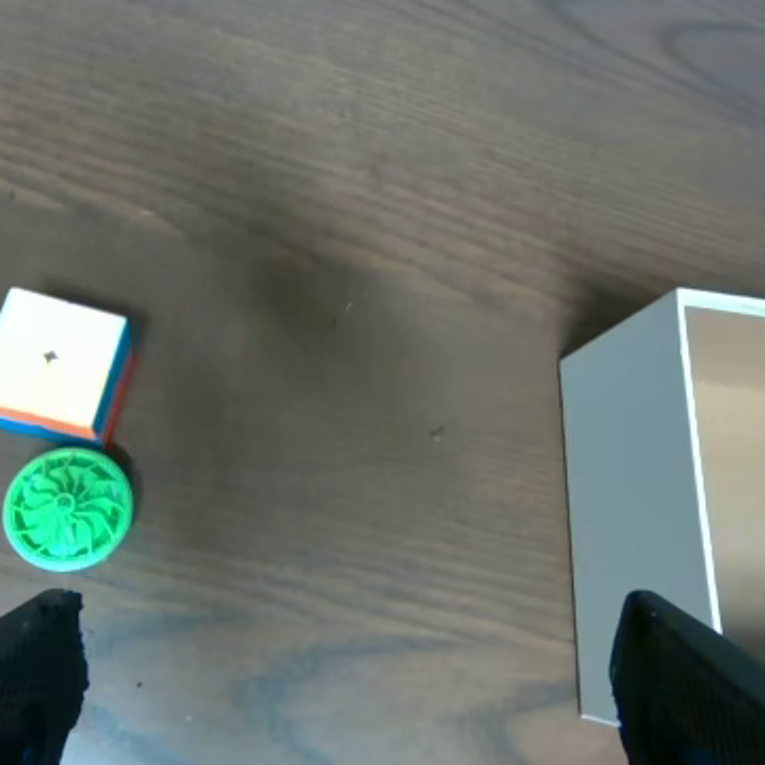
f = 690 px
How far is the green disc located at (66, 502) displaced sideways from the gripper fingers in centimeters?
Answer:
11.3 centimetres left.
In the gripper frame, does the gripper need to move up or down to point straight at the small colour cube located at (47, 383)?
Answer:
It's down in the gripper's frame.
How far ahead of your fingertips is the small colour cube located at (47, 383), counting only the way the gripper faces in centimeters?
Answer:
That'd be 17.7 centimetres.
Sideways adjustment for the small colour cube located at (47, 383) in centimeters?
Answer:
Something like 11.7 centimetres left.
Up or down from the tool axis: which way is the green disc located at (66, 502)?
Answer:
The gripper should go down.
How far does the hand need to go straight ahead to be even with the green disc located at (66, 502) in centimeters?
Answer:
16.5 centimetres more.
